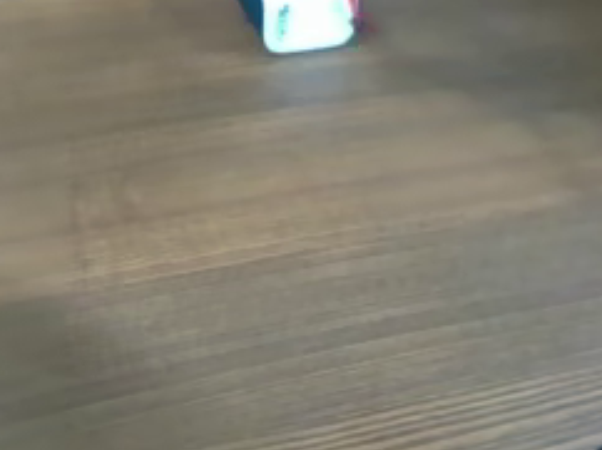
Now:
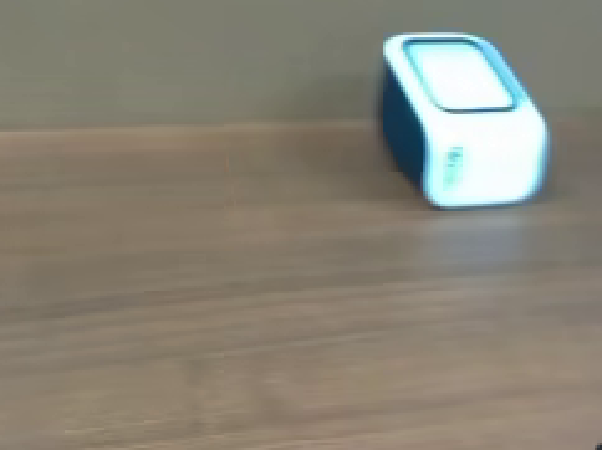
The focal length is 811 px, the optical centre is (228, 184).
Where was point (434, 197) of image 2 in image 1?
[270, 46]
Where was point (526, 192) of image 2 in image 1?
[344, 39]
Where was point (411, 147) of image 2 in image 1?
[253, 5]
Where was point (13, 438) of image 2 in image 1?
out of view
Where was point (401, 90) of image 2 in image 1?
out of view
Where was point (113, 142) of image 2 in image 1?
[14, 11]
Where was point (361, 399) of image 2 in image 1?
[193, 202]
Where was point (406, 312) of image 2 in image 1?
[235, 138]
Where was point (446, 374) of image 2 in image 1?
[256, 181]
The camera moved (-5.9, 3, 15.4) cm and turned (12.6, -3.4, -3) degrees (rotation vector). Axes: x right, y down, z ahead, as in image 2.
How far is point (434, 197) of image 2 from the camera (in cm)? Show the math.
Match in image 1: (270, 46)
Lens distortion: small
Corrected for the turn = (270, 46) rotated by (-12.6, 3.4, 3) degrees = (320, 229)
Shift in x = 320 - 434 = -114 px
Pixels from centre = 320 - 228 = 92 px
Depth = (focal length × move right - pixels from centre × move ahead) / shift = (811 × (-5.9) - 92 × 15.4) / (-114) = (-4784.9 - 1416.8) / (-114) = -6201.7 / (-114) = 54.4 cm
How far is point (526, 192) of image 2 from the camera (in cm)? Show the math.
Match in image 1: (344, 39)
Lens distortion: small
Corrected for the turn = (344, 39) rotated by (-12.6, 3.4, 3) degrees = (395, 226)
Shift in x = 395 - 526 = -131 px
Pixels from centre = 395 - 228 = 167 px
Depth = (focal length × move right - pixels from centre × move ahead) / shift = (811 × (-5.9) - 167 × 15.4) / (-131) = (-4784.9 - 2571.8) / (-131) = -7356.7 / (-131) = 56.2 cm
